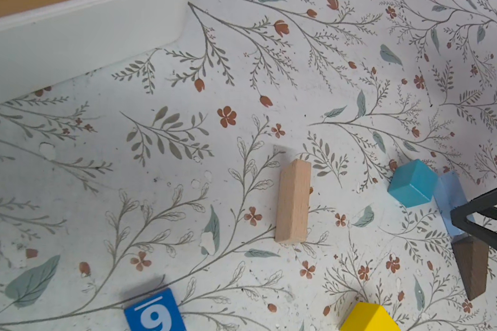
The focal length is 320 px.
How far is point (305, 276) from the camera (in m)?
0.27
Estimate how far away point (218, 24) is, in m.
0.27
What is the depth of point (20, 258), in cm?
19.2
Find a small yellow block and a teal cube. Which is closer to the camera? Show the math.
Small yellow block: at (369, 329), depth ≈ 24.8 cm
Teal cube: at (413, 184), depth ≈ 29.5 cm
Depths: 24.8 < 29.5
Closer: small yellow block
